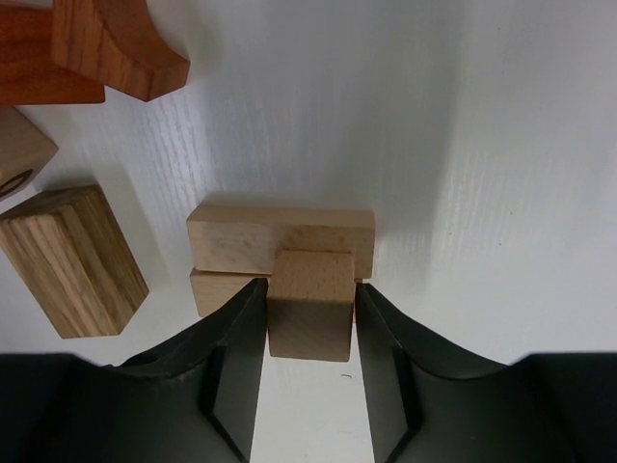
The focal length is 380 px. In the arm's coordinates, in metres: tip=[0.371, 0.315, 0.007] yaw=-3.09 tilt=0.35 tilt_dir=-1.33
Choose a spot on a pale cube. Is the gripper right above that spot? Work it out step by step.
Pale cube: at (310, 323)
Where the gripper would land: (308, 291)
Offset right in the picture ≈ 0.002 m
Offset up in the picture ≈ -0.001 m
Picture right, in the arm's axes = (cos(yaw), sin(yaw)) = (cos(-3.09), sin(-3.09)) = (-0.999, -0.052)
Picture up, in the arm's axes = (-sin(yaw), cos(yaw)) = (0.052, -0.999)
Move = offset right * picture right + offset up * picture up = 0.002 * (-0.999, -0.052) + (-0.001) * (0.052, -0.999) = (-0.002, 0.001) m
New position = tip + move = (0.371, 0.315) + (-0.002, 0.001) = (0.369, 0.316) m
Distance to move = sqrt((-0.002)^2 + 0.001^2) = 0.002 m
Lined up (within 0.02 m)? 0.002 < 0.02, so yes
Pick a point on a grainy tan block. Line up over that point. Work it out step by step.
Grainy tan block: at (72, 260)
Where the gripper would land: (308, 291)
Offset right in the picture ≈ -0.092 m
Offset up in the picture ≈ 0.012 m
Picture right, in the arm's axes = (cos(yaw), sin(yaw)) = (cos(-3.09), sin(-3.09)) = (-0.999, -0.052)
Picture up, in the arm's axes = (-sin(yaw), cos(yaw)) = (0.052, -0.999)
Move = offset right * picture right + offset up * picture up = -0.092 * (-0.999, -0.052) + 0.012 * (0.052, -0.999) = (0.093, -0.007) m
New position = tip + move = (0.371, 0.315) + (0.093, -0.007) = (0.464, 0.308) m
Distance to move = sqrt(0.093^2 + (-0.007)^2) = 0.093 m
Lined up to begin with (within 0.02 m)? 0.093 >= 0.02, so no
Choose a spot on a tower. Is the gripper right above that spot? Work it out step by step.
Tower: at (280, 236)
Where the gripper would land: (308, 291)
Offset right in the picture ≈ -0.012 m
Offset up in the picture ≈ 0.018 m
Picture right, in the arm's axes = (cos(yaw), sin(yaw)) = (cos(-3.09), sin(-3.09)) = (-0.999, -0.052)
Picture up, in the arm's axes = (-sin(yaw), cos(yaw)) = (0.052, -0.999)
Move = offset right * picture right + offset up * picture up = -0.012 * (-0.999, -0.052) + 0.018 * (0.052, -0.999) = (0.013, -0.017) m
New position = tip + move = (0.371, 0.315) + (0.013, -0.017) = (0.384, 0.298) m
Distance to move = sqrt(0.013^2 + (-0.017)^2) = 0.021 m
Lined up (within 0.02 m)? 0.021 >= 0.02, so no
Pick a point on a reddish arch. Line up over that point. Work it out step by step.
Reddish arch: at (116, 43)
Where the gripper would land: (308, 291)
Offset right in the picture ≈ -0.054 m
Offset up in the picture ≈ 0.087 m
Picture right, in the arm's axes = (cos(yaw), sin(yaw)) = (cos(-3.09), sin(-3.09)) = (-0.999, -0.052)
Picture up, in the arm's axes = (-sin(yaw), cos(yaw)) = (0.052, -0.999)
Move = offset right * picture right + offset up * picture up = -0.054 * (-0.999, -0.052) + 0.087 * (0.052, -0.999) = (0.058, -0.084) m
New position = tip + move = (0.371, 0.315) + (0.058, -0.084) = (0.429, 0.231) m
Distance to move = sqrt(0.058^2 + (-0.084)^2) = 0.102 m
Lined up to begin with (within 0.02 m)? 0.102 >= 0.02, so no
